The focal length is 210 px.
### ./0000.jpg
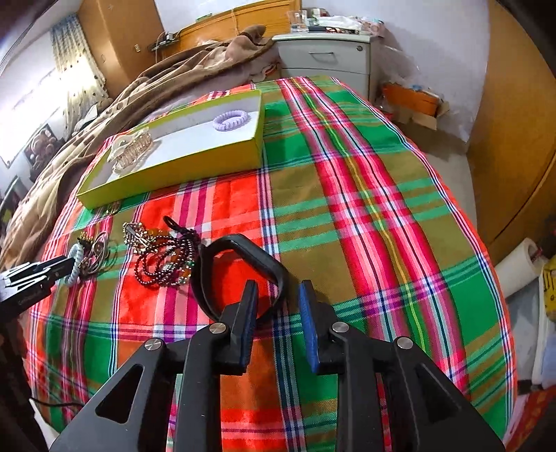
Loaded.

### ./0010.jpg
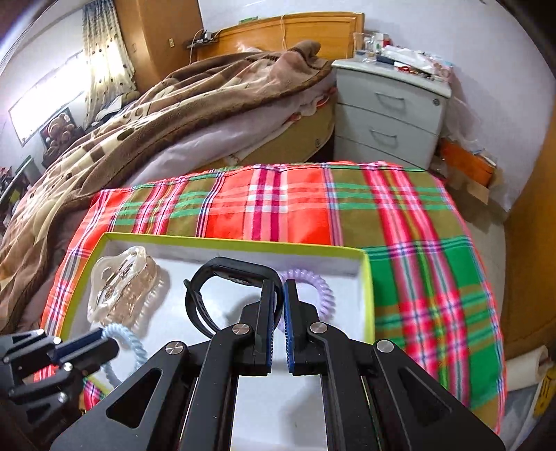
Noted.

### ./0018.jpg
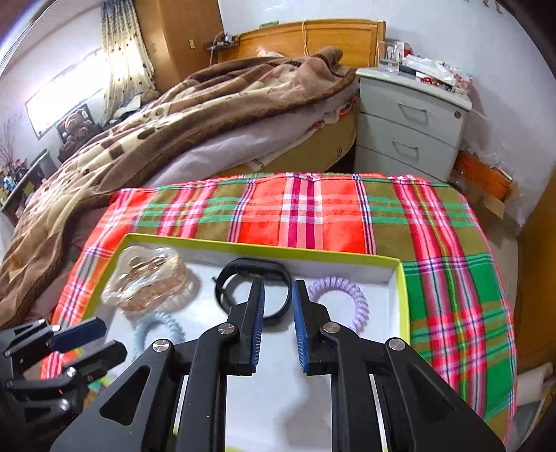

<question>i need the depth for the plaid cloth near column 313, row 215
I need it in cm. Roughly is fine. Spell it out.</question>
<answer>twenty-two centimetres</answer>
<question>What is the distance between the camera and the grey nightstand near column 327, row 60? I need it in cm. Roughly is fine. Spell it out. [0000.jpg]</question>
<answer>sixty-two centimetres</answer>
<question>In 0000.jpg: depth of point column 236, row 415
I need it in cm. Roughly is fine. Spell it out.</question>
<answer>nine centimetres</answer>
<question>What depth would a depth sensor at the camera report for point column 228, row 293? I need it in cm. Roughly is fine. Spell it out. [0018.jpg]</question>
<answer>eighteen centimetres</answer>
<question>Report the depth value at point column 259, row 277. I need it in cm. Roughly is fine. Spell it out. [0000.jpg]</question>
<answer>fourteen centimetres</answer>
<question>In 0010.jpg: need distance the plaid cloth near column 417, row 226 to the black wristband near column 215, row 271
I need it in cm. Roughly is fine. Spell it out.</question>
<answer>twenty centimetres</answer>
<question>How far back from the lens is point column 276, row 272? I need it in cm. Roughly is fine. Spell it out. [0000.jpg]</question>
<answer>thirteen centimetres</answer>
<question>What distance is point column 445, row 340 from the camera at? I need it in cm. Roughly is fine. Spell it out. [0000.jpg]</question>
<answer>nine centimetres</answer>
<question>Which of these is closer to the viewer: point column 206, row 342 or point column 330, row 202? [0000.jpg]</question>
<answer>point column 206, row 342</answer>
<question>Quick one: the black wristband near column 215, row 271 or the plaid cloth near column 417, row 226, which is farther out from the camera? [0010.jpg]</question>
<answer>the plaid cloth</answer>
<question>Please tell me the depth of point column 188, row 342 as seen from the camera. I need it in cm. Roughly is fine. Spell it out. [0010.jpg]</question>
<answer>fifteen centimetres</answer>
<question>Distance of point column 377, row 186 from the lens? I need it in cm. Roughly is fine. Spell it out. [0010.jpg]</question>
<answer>twenty-three centimetres</answer>
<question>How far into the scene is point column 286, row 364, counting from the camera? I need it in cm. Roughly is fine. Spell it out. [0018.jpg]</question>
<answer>fourteen centimetres</answer>
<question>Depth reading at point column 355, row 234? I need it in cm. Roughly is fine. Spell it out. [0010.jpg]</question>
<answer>nineteen centimetres</answer>
